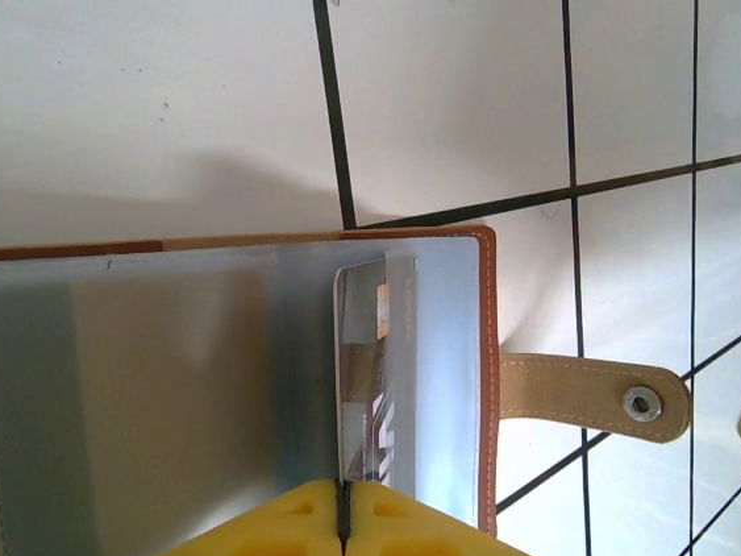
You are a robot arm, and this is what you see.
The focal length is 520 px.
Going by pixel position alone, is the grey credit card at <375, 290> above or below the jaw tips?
Above.
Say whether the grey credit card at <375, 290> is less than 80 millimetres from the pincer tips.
Yes.
